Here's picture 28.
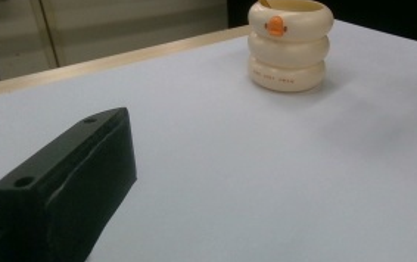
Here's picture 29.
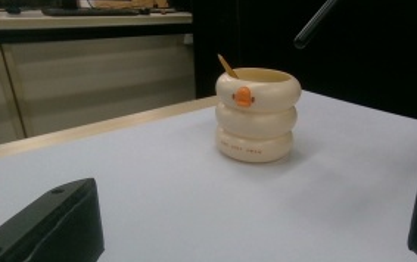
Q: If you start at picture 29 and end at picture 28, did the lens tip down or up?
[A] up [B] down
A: [B] down
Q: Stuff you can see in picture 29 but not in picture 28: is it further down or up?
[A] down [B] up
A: [B] up
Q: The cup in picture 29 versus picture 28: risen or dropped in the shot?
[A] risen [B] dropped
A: [B] dropped
